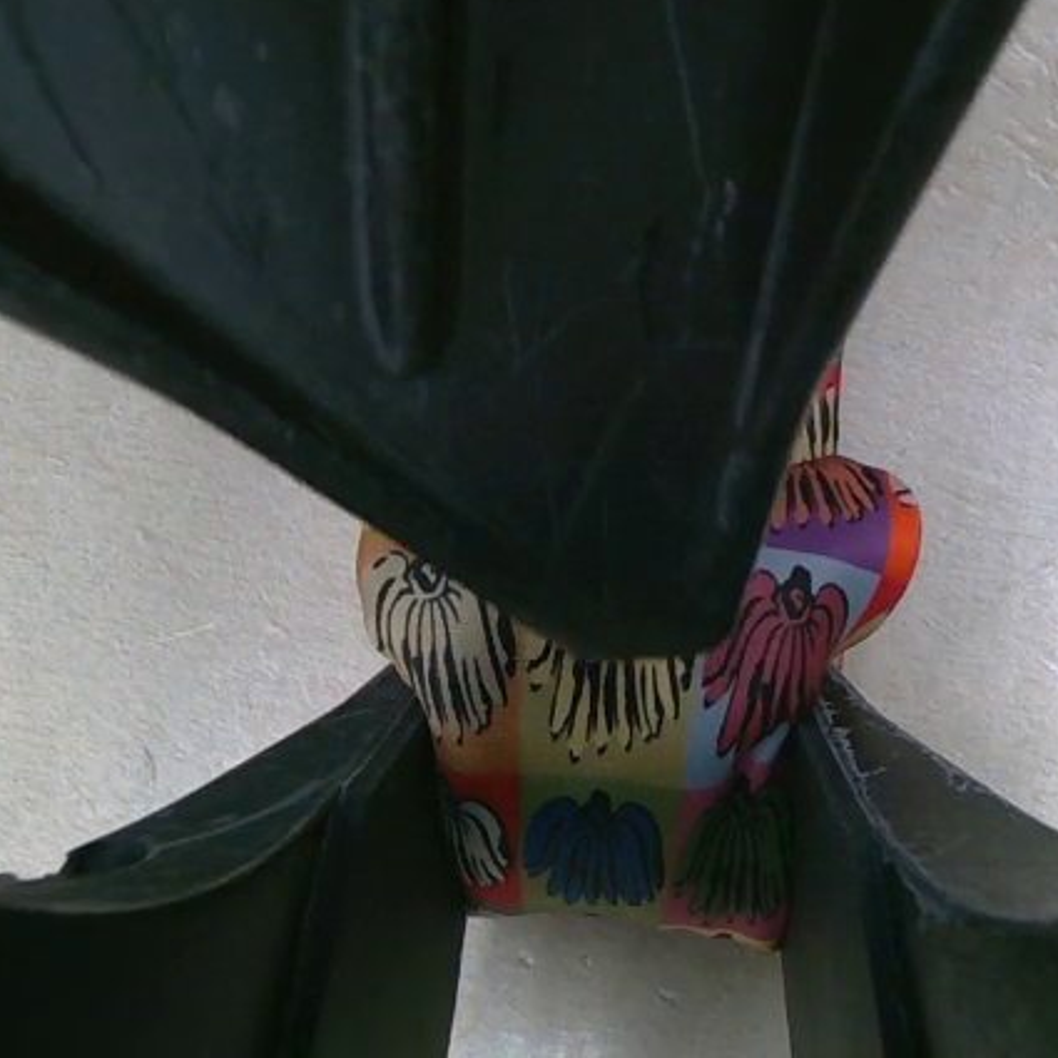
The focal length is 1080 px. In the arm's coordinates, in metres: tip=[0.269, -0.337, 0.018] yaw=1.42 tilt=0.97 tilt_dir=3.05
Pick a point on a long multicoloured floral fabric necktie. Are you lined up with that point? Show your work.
Long multicoloured floral fabric necktie: pixel (611, 797)
Where the gripper would land if lowered vertically: (627, 641)
Offset right in the image ≈ 0.002 m
Offset up in the image ≈ -0.016 m
Image right, in the arm's axes = (cos(yaw), sin(yaw)) = (cos(1.42), sin(1.42)) = (0.150, 0.989)
Image up, in the arm's axes = (-sin(yaw), cos(yaw)) = (-0.989, 0.150)
Move = offset right · image right + offset up · image up = 0.002 · (0.150, 0.989) + (-0.016) · (-0.989, 0.150) = (0.016, 0.000) m
Goal = tip + move = (0.269, -0.337) + (0.016, 0.000) = (0.285, -0.337) m
Length of the move = √(0.016² + 0.000²) = 0.016 m
Lined up (within 0.02 m)? 0.016 < 0.02, so yes
